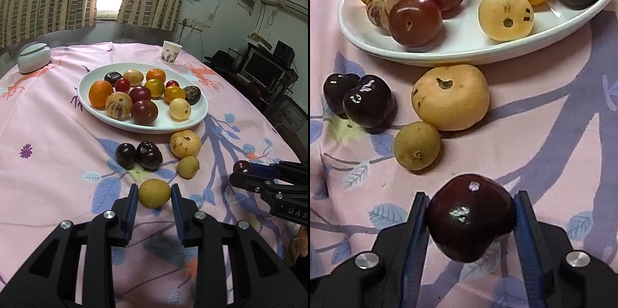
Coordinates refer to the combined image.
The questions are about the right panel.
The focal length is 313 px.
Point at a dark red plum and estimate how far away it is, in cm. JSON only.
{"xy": [470, 216], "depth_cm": 10.7}
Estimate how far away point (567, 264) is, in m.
0.073
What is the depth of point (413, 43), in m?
0.220
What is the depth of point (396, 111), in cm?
21.1
